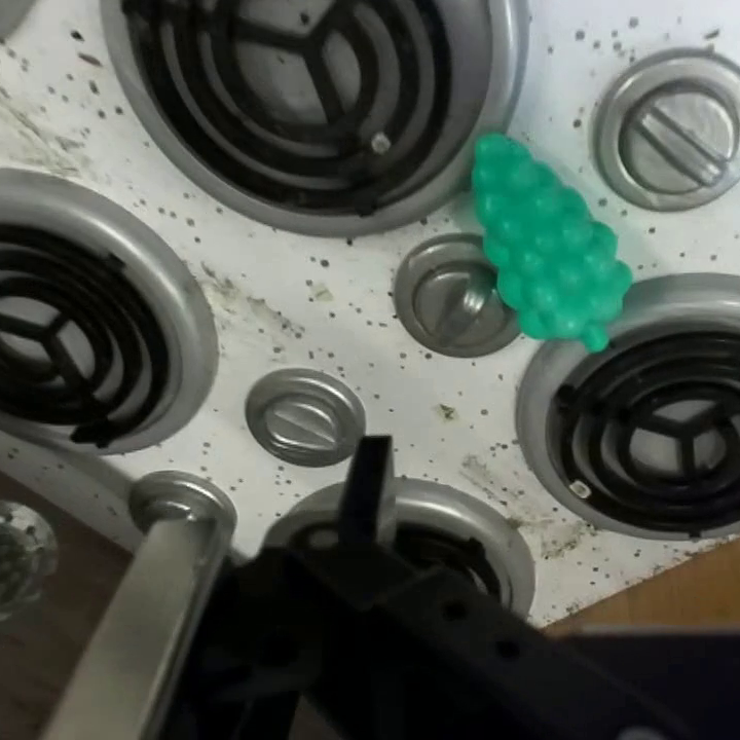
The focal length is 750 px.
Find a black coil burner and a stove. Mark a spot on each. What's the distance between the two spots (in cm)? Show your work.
Black coil burner: at (1, 265), depth ~ 28.1 cm
Stove: at (317, 106), depth ~ 24.6 cm
Gap across the image ~ 13.3 cm
Depth gap = 28.1 - 24.6 = 3.5 cm
Distance = sqrt(gap across the image**2 + depth gap**2) = sqrt(13.3**2 + 3.5**2) = 13.8 cm
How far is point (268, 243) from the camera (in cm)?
28.4
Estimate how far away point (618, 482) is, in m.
0.31
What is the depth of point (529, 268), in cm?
25.3
